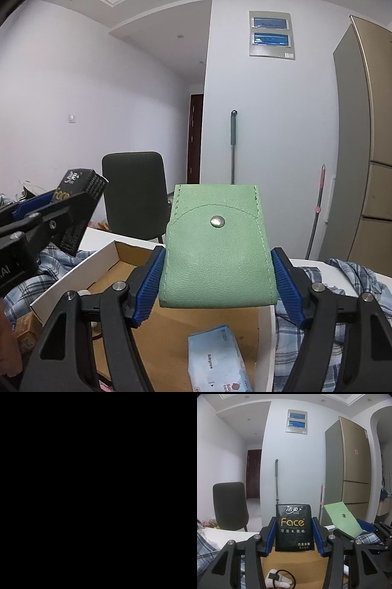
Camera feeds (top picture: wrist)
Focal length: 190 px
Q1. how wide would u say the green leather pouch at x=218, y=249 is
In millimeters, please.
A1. about 67 mm

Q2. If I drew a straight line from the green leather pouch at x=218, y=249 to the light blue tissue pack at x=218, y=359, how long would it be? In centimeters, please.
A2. about 10.0 cm

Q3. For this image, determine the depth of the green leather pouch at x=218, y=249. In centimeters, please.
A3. about 11.4 cm

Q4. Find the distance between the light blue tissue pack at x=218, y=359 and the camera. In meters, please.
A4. about 0.112 m

